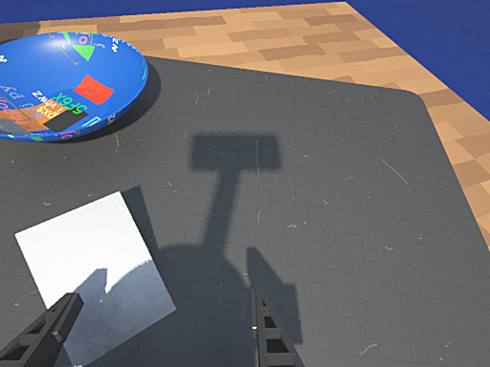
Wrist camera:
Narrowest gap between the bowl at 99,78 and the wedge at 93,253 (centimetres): 5.5
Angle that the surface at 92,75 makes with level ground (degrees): 30
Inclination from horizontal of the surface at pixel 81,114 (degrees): 0
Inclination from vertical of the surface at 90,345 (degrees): 66
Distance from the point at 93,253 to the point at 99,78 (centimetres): 17.3
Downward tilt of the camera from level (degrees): 53
